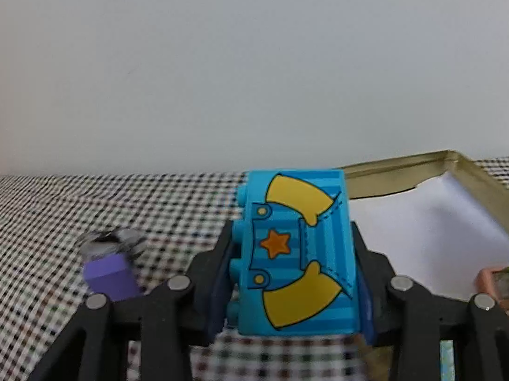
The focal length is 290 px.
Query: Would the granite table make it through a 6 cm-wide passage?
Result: I'd need a view that shows the granite table, and this one doesn't.
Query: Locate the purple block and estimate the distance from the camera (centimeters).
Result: (110, 277), 17.6 cm
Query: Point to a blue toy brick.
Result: (298, 249)
